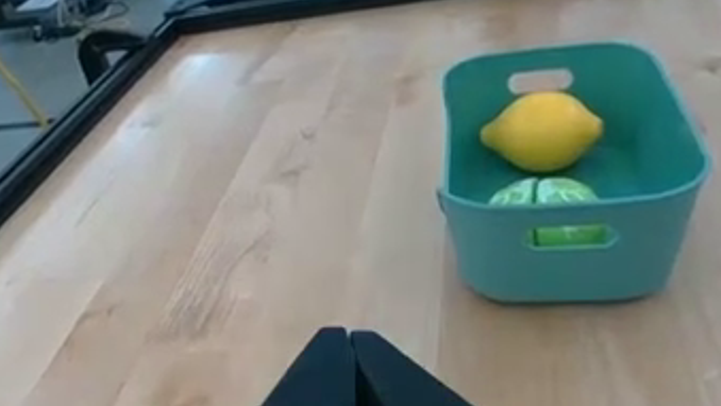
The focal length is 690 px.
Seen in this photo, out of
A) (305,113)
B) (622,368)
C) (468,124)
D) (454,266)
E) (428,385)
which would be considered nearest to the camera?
(428,385)

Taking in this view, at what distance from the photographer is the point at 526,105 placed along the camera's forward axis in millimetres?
375

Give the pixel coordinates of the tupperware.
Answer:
(575, 177)

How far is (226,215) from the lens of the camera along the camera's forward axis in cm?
41.2

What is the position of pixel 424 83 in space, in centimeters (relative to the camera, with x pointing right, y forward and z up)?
(4.5, 52.2, 8.7)

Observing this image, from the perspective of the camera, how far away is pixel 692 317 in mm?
290

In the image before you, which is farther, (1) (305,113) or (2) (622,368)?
(1) (305,113)

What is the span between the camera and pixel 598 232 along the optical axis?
0.277 m

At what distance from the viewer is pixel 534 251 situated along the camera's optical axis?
0.917 feet

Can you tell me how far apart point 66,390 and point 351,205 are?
18.3 centimetres

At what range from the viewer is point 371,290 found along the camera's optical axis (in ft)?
1.096

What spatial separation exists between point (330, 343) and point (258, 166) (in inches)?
14.34

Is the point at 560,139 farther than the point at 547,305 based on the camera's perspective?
Yes

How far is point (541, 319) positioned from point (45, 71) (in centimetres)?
340.9

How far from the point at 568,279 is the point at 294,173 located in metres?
0.204

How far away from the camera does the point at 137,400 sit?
11.50 inches

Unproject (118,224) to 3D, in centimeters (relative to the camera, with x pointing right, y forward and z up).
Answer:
(-15.4, 42.5, -1.3)

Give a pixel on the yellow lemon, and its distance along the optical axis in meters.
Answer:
(543,130), 0.365 meters

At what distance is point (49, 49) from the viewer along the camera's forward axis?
3460mm
